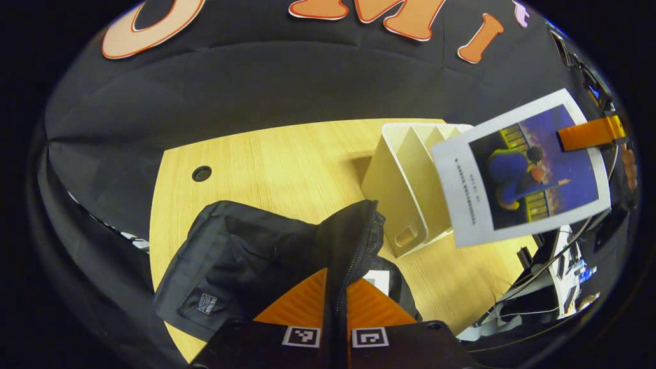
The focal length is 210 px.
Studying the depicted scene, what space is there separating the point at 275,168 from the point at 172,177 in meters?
0.316

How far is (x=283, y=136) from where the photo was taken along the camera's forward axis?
23.95 inches

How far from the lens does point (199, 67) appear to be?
12.41 inches

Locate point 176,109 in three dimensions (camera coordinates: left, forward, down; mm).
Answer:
(396, 389, -230)

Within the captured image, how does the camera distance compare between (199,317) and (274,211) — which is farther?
(274,211)

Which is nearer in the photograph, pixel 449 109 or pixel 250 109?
pixel 250 109

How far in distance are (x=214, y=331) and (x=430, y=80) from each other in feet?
3.040

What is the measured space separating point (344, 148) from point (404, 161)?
0.222 m

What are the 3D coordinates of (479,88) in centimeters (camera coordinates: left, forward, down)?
(-65.5, 61.2, -48.9)

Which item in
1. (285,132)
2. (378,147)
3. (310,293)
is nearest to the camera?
(310,293)

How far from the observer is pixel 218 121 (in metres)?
0.499

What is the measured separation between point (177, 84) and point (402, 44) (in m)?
0.581

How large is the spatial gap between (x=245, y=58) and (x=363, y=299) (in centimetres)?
50.9

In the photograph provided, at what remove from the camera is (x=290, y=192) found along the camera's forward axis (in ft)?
1.584

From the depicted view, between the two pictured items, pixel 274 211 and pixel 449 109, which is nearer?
pixel 274 211

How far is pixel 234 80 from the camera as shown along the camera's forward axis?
39.2cm

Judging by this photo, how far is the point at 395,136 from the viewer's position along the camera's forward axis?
408mm

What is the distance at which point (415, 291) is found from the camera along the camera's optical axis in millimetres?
361

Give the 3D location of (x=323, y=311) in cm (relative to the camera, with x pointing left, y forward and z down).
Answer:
(0.3, 8.3, 7.2)

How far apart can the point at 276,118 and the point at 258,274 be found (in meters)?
0.487

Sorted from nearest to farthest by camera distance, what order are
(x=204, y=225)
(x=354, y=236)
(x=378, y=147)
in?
(x=354, y=236)
(x=204, y=225)
(x=378, y=147)

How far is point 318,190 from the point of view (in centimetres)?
49.7

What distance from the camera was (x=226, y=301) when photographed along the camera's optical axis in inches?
10.05
